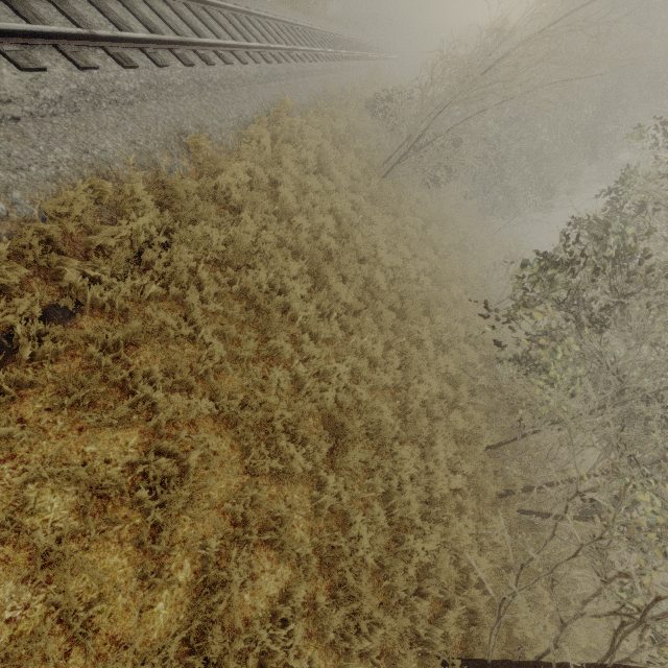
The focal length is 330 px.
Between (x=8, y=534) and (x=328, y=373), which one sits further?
(x=328, y=373)

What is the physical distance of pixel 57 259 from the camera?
3.88 m

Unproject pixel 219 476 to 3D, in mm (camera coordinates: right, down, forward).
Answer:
(-1437, 1791, 4199)

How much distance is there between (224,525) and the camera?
3844mm

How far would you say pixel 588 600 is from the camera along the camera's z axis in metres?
3.92

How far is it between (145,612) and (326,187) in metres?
10.2

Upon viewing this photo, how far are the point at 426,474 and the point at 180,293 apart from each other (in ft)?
18.6

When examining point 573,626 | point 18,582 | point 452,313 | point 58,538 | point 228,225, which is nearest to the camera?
point 18,582

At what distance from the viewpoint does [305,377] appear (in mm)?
5746

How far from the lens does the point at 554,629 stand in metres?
6.77

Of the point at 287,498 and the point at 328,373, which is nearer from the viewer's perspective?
the point at 287,498

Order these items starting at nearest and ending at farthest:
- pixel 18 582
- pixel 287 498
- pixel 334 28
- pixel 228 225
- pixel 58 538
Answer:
1. pixel 18 582
2. pixel 58 538
3. pixel 287 498
4. pixel 228 225
5. pixel 334 28

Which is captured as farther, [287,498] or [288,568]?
[287,498]

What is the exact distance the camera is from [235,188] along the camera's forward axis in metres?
6.66

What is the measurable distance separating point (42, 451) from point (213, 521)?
1907mm

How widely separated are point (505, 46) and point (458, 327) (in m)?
27.4

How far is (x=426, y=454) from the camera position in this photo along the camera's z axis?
7020 mm

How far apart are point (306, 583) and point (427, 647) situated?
217 centimetres

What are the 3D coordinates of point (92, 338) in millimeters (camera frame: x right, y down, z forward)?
(-2916, 57, 4031)

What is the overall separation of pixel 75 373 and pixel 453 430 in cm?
722

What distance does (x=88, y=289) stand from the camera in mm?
4105

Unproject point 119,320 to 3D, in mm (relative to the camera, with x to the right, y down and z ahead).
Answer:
(-2847, -173, 4434)
